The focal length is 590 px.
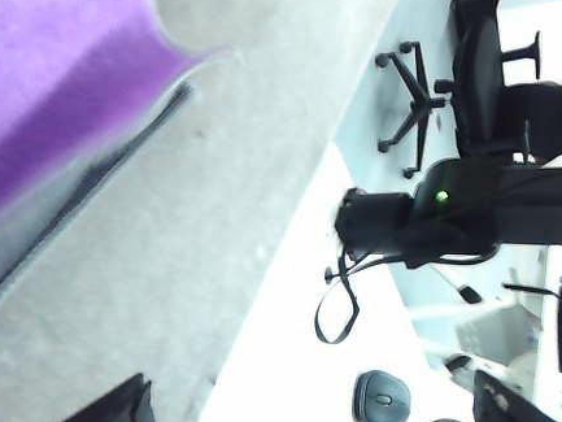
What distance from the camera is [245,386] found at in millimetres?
420

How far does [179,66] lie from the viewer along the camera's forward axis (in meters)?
0.356

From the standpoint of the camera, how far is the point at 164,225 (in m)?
0.350

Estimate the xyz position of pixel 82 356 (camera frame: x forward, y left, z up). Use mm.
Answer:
(297, 99, -73)

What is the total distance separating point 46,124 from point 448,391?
0.625 metres

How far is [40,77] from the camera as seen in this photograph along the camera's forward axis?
27.4 cm

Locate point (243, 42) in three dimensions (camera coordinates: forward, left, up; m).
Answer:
(0.424, 0.026, 0.118)

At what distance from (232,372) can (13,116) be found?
0.224 meters

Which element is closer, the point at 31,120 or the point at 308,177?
the point at 31,120

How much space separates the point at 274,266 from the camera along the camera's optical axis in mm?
457

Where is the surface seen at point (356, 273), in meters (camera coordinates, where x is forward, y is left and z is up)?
(0.589, -0.076, -0.063)

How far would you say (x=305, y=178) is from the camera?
50.2cm

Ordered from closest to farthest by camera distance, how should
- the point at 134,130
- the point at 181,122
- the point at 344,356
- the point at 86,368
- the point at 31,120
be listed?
the point at 31,120 → the point at 86,368 → the point at 134,130 → the point at 181,122 → the point at 344,356

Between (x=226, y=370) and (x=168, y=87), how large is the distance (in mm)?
189

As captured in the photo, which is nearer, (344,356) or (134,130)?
(134,130)

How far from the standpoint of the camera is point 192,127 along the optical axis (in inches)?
14.72

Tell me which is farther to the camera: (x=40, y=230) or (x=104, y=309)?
(x=104, y=309)

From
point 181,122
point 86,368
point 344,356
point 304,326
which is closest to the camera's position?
point 86,368

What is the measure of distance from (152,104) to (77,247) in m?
0.092

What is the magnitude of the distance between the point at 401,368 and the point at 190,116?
17.85 inches

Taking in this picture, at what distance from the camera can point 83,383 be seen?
0.975 ft

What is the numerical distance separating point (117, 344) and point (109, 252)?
0.050 m

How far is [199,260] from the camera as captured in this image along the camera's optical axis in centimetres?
37.6
